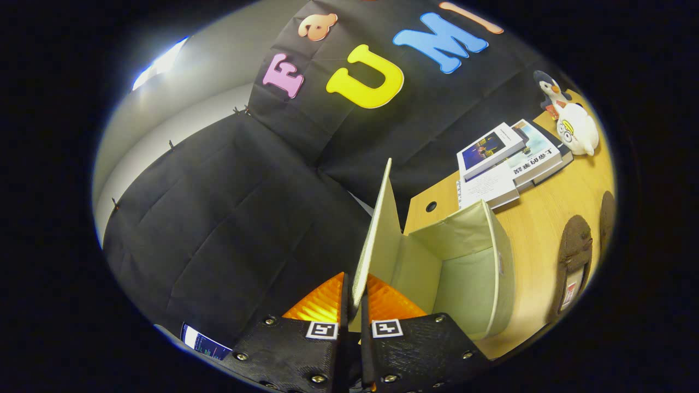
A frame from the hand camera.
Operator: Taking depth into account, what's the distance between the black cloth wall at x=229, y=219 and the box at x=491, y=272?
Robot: Roughly 90.9 centimeters
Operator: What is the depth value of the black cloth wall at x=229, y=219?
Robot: Roughly 64.2 centimeters
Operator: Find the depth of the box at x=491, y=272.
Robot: Roughly 25.7 centimeters
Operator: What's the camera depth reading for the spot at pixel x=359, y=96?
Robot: Roughly 68.8 centimeters
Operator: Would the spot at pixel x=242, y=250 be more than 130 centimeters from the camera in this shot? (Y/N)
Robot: N
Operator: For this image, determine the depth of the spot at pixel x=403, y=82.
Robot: Roughly 56.4 centimeters
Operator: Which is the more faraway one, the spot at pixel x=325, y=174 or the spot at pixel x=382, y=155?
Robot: The spot at pixel x=325, y=174
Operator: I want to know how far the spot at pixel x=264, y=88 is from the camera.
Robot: Roughly 78.8 centimeters
